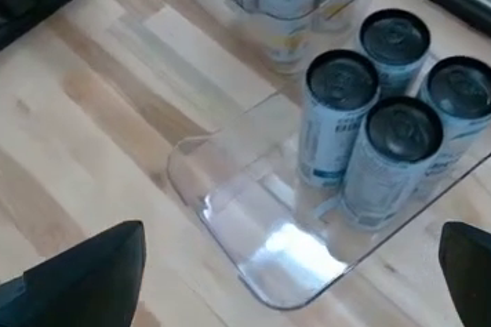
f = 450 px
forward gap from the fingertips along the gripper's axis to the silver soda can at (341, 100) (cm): 22.8
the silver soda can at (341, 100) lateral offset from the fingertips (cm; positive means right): 5.5
